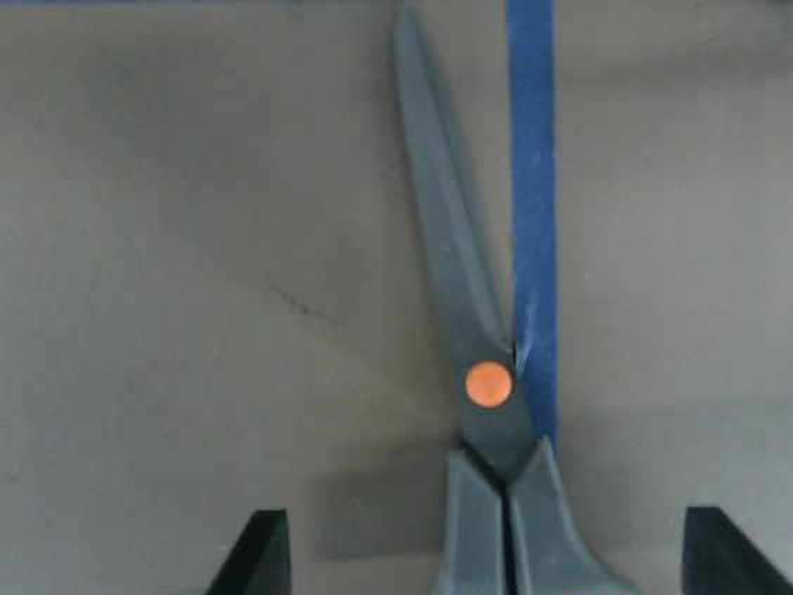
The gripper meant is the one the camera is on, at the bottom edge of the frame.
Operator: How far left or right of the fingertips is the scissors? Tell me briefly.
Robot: 8 mm to the right, approximately.
